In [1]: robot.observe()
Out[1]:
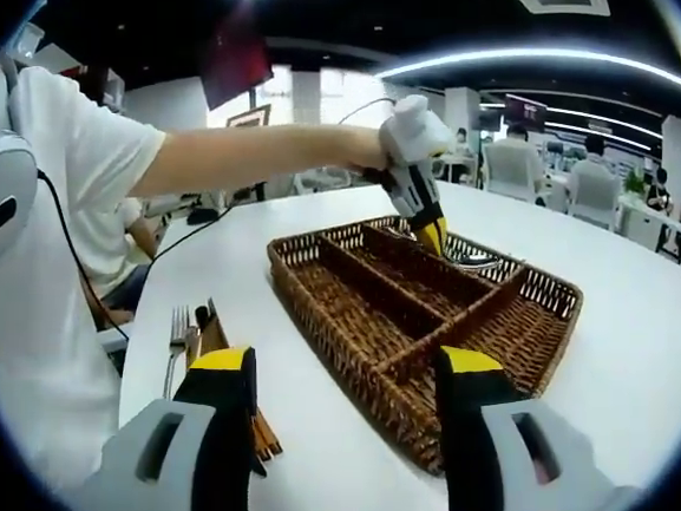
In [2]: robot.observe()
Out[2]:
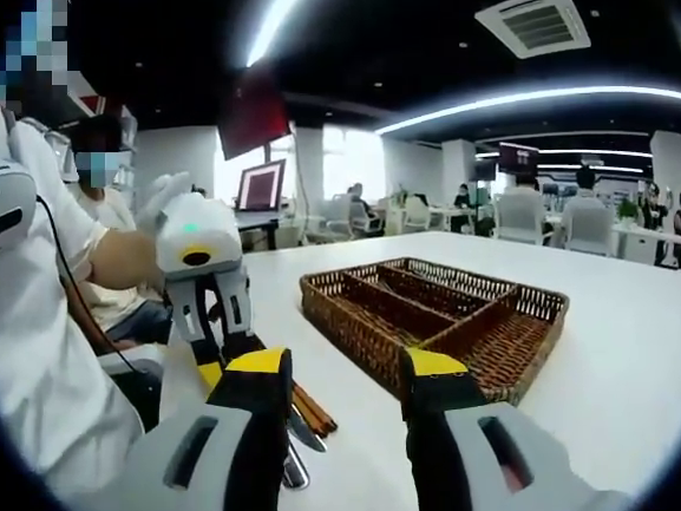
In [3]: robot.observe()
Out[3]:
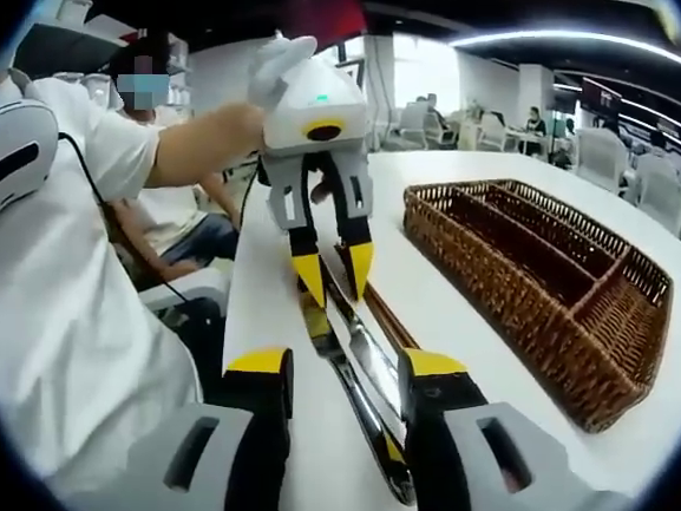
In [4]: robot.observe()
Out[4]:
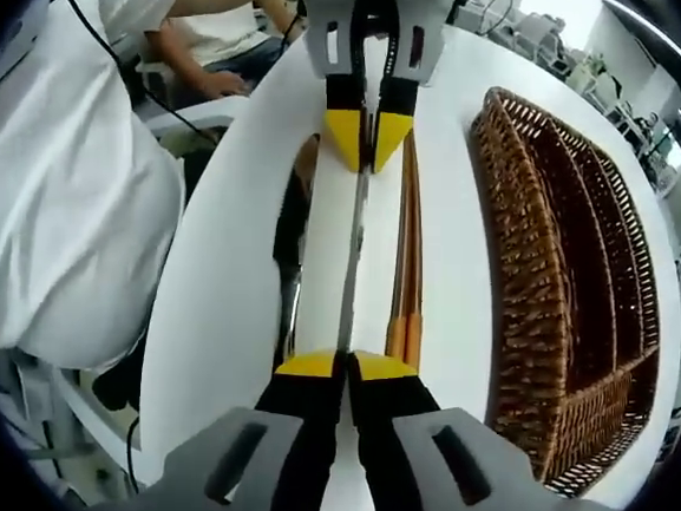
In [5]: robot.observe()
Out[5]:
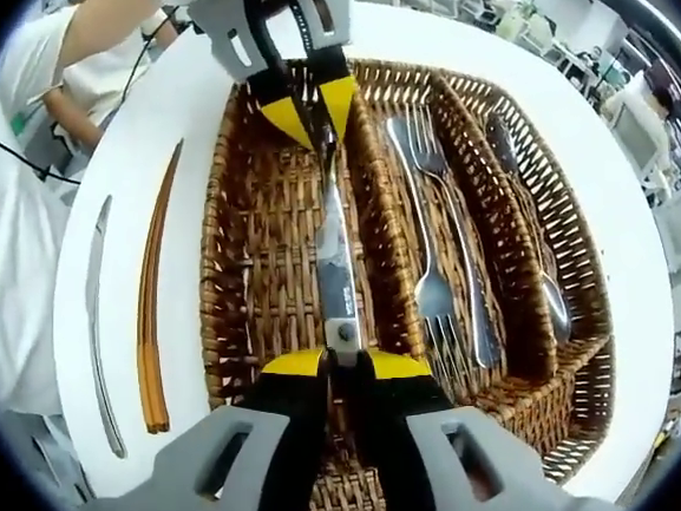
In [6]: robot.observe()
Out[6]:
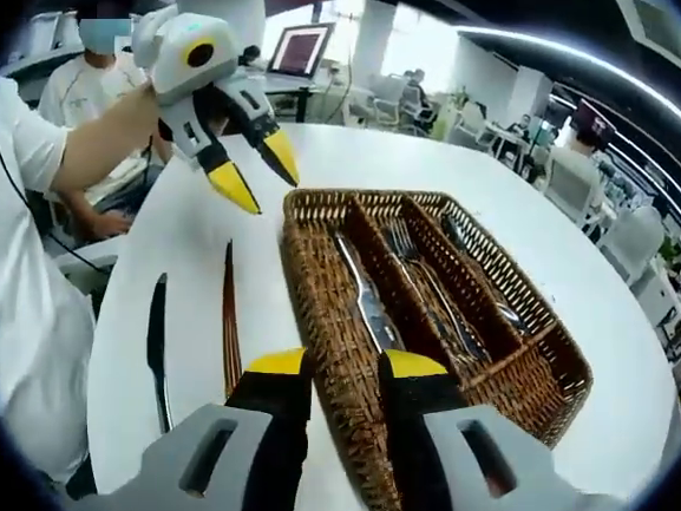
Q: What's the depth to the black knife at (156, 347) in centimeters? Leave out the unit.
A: 16
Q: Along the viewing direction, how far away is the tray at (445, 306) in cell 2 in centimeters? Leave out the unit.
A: 35
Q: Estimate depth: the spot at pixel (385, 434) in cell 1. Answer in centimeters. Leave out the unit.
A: 15
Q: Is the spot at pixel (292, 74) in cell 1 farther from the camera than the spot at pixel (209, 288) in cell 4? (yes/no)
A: Yes
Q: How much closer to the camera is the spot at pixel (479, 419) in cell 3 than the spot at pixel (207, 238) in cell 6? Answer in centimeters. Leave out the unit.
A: 22
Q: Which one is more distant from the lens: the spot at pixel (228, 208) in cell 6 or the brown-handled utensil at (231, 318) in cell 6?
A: spot at pixel (228, 208) in cell 6
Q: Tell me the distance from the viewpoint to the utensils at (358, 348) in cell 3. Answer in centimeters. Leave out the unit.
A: 17
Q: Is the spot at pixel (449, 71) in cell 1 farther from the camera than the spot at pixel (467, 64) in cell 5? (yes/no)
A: Yes
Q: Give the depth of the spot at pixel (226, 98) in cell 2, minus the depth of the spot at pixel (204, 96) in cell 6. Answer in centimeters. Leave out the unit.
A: 80
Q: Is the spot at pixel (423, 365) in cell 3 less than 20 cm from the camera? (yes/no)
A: Yes
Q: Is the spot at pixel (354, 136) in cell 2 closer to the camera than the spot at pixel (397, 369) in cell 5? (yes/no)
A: No
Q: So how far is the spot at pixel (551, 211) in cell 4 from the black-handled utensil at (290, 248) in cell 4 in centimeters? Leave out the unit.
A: 23
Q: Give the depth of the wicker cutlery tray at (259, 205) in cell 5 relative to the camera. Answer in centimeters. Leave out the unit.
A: 15
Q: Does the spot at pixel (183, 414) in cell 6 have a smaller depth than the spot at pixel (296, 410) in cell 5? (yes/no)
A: No
